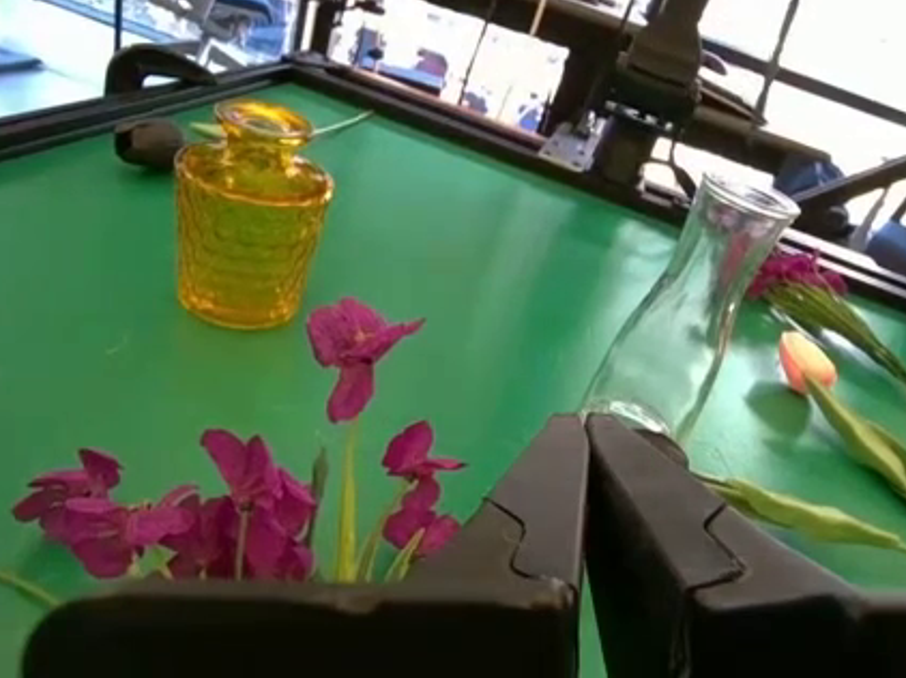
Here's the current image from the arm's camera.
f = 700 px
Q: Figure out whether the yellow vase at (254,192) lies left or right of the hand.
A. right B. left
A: B. left
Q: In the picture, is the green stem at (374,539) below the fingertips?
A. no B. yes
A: B. yes
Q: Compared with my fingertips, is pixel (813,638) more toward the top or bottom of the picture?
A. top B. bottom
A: B. bottom
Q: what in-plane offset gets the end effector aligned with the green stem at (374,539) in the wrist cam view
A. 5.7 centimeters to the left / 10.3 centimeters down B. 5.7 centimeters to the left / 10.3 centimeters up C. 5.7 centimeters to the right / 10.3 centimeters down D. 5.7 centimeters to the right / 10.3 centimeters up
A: A. 5.7 centimeters to the left / 10.3 centimeters down
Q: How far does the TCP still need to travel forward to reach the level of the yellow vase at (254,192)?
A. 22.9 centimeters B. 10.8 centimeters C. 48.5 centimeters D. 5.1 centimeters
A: A. 22.9 centimeters
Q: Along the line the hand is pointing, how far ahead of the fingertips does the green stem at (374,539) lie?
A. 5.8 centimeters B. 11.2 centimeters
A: B. 11.2 centimeters
